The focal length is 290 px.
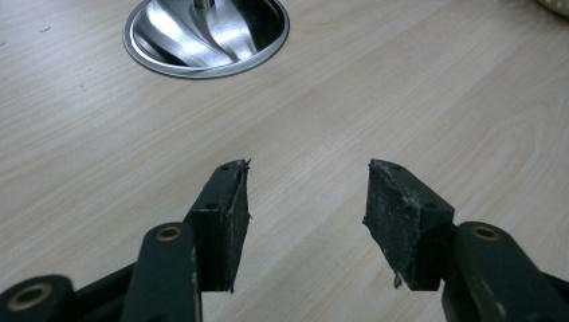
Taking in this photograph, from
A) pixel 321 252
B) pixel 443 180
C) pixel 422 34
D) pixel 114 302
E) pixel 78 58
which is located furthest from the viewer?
pixel 422 34

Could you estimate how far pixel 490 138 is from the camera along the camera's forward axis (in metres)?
0.204

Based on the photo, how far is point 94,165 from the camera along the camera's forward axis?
0.178 m

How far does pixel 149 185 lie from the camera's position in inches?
6.76

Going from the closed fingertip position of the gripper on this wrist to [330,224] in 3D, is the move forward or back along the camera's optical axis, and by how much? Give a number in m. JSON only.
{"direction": "forward", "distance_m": 0.050}

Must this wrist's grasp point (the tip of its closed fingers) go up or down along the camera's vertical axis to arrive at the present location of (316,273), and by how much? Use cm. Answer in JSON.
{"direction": "down", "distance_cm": 5.0}

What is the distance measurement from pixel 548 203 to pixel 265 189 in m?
0.174

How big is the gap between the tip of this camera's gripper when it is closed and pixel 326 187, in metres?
0.065

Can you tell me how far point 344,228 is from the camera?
16.2 cm

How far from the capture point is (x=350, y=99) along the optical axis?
0.218m

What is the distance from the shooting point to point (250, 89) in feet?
0.720

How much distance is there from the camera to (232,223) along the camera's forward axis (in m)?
0.078

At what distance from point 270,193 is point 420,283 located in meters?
0.108

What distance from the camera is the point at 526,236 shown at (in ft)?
0.541

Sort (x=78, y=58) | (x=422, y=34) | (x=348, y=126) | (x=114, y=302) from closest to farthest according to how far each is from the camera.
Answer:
(x=114, y=302) < (x=348, y=126) < (x=78, y=58) < (x=422, y=34)

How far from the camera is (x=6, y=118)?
194 mm

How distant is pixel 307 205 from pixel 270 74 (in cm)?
11.5

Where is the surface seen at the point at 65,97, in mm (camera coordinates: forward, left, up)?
(207, 158, 46)

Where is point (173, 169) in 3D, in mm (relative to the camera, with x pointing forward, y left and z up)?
(178, 68, -5)

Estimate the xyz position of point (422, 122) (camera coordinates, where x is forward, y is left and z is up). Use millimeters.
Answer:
(208, -99, 28)

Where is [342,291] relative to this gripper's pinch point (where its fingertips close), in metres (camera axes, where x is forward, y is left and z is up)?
(0.031, -0.019, -0.057)

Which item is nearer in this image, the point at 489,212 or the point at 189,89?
the point at 489,212

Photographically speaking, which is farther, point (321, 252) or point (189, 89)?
point (189, 89)

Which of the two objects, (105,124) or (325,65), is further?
(325,65)

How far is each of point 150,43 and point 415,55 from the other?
224mm

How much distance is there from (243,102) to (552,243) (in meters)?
0.207

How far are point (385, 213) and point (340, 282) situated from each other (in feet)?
0.243
